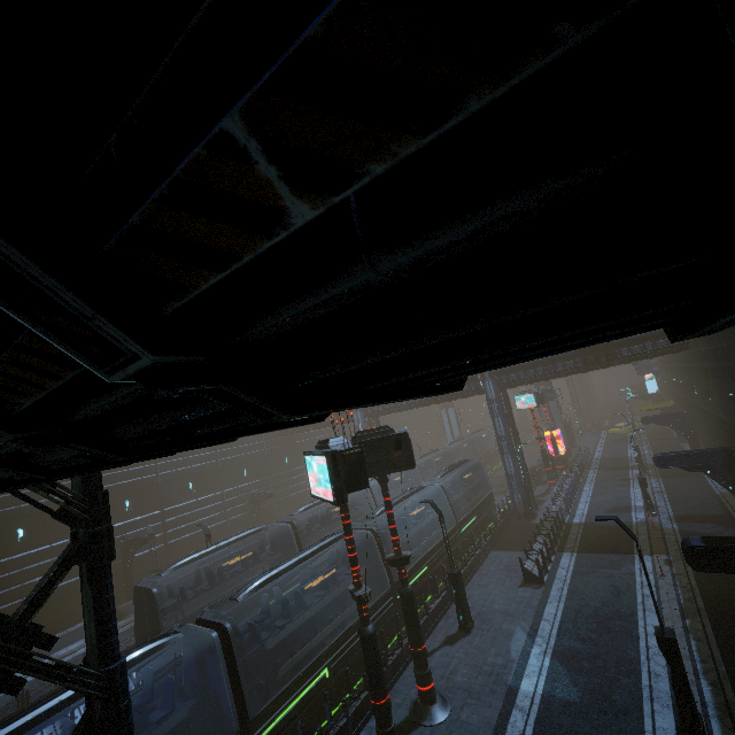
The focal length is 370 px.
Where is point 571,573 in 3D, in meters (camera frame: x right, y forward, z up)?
(10.68, 19.25, -10.80)

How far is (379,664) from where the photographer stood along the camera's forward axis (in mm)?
10789

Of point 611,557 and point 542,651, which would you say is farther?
point 611,557

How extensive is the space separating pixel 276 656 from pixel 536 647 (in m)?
10.1

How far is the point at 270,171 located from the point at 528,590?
22840 millimetres

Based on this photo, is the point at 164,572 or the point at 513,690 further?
the point at 164,572

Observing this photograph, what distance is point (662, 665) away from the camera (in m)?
12.3

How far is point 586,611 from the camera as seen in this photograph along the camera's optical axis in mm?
15938

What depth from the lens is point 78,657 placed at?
2136cm

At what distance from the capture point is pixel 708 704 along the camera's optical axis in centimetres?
1066

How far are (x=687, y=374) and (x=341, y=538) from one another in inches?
1123

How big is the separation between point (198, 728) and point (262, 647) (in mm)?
2879

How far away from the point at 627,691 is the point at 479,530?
1381cm

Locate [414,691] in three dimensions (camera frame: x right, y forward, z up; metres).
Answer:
(1.70, 13.43, -11.86)

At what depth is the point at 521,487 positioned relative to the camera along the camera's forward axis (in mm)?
28281

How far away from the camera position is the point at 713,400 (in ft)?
73.8

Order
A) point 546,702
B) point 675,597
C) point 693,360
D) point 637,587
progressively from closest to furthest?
point 546,702 < point 675,597 < point 637,587 < point 693,360

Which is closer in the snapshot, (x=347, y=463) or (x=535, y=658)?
(x=347, y=463)

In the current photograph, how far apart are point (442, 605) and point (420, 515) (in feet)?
17.1

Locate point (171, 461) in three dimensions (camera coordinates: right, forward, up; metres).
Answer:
(-18.18, 34.12, -8.69)

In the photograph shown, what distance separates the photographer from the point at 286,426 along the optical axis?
116 inches

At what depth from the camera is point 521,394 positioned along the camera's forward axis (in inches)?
1412

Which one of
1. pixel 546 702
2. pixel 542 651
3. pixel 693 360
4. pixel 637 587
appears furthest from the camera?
pixel 693 360
